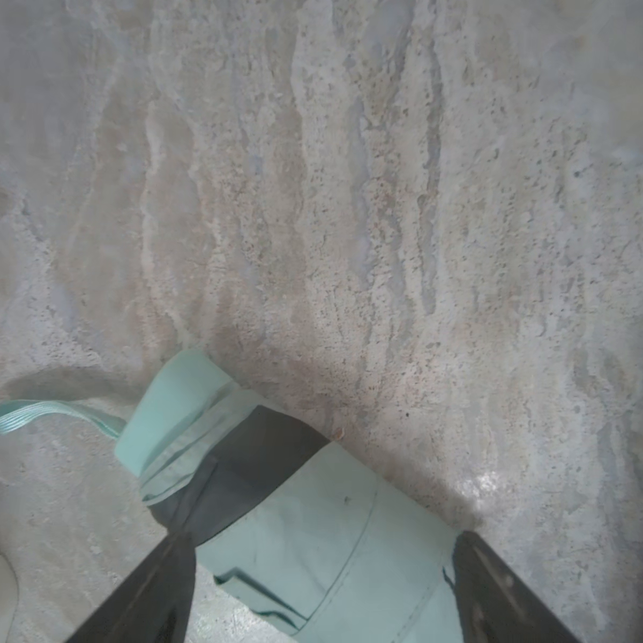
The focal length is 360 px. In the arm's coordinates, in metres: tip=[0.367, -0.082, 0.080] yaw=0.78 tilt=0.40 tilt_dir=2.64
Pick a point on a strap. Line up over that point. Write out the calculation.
Strap: pixel (8, 416)
Going straight down, the gripper lands at: (334, 478)
Offset right in the image ≈ -0.149 m
Offset up in the image ≈ 0.011 m
Image right, in the arm's axes = (cos(yaw), sin(yaw)) = (cos(0.78), sin(0.78)) = (0.711, 0.703)
Image up, in the arm's axes = (-sin(yaw), cos(yaw)) = (-0.703, 0.711)
Move = offset right × image right + offset up × image up = -0.149 × (0.711, 0.703) + 0.011 × (-0.703, 0.711) = (-0.114, -0.097) m
Goal = tip + move = (0.367, -0.082) + (-0.114, -0.097) = (0.253, -0.179) m
Length of the move = √((-0.114)² + (-0.097)²) = 0.150 m
Already lined up (within 0.02 m)? 0.150 ≥ 0.02, so no
